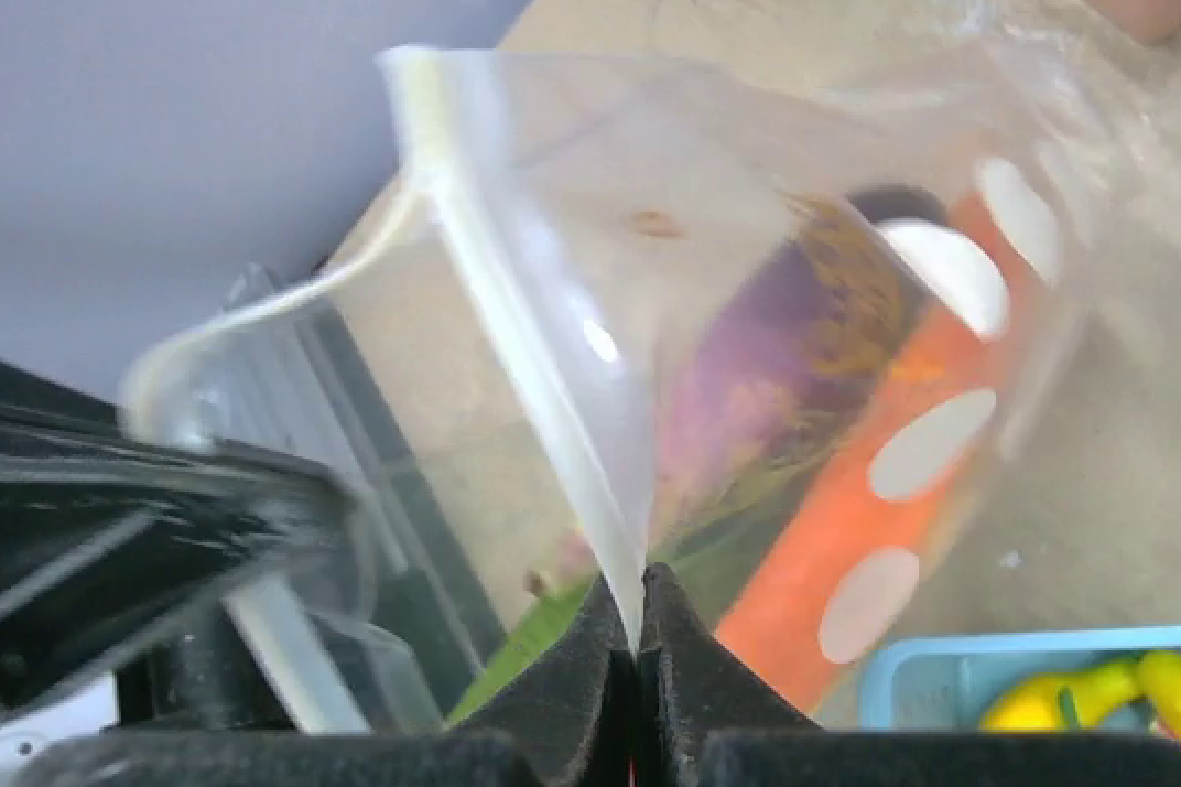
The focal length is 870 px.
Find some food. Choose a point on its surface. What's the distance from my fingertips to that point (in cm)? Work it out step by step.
Where the fingertips would meet: pixel (636, 577), depth ≈ 15.0 cm
Food: pixel (1100, 688), depth ≈ 29.8 cm
Ahead = object depth − fingertip depth = 29.8 − 15.0 = 14.8 cm
Right of the fingertips ≈ 16.0 cm
Down from the fingertips ≈ 5.5 cm
Distance = √(ahead² + right² + down²) = √(14.8² + 16.0² + 5.5²) = 22.5 cm
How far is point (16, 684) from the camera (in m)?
0.174
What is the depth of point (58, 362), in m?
0.579
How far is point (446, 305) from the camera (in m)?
0.512
